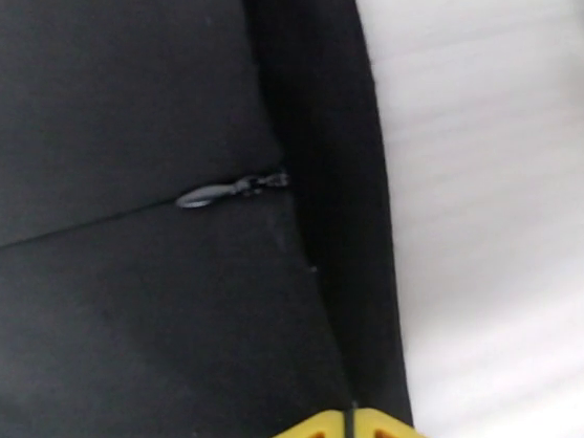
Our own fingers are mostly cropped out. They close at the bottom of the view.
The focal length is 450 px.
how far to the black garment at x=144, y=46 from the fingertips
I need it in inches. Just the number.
4.3
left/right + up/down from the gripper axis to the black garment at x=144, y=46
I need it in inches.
2.2 to the left, 3.1 up
